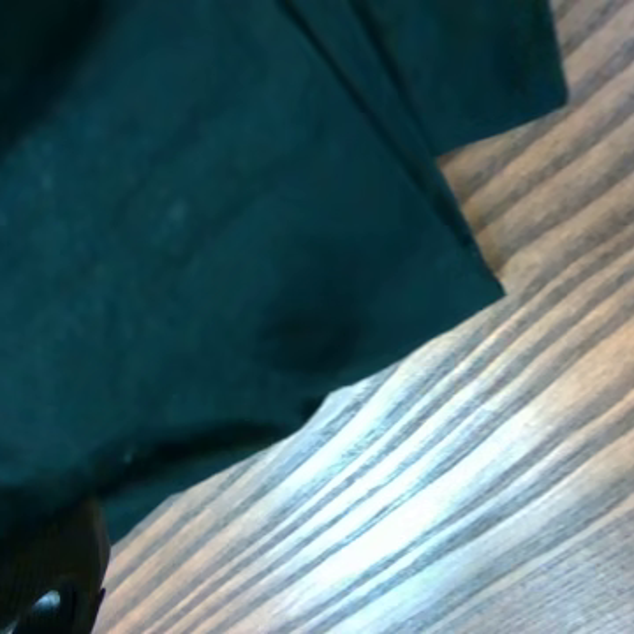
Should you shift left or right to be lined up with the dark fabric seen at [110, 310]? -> From what I can see, left.
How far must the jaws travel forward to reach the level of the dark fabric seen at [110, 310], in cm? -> That'd be 5.4 cm.
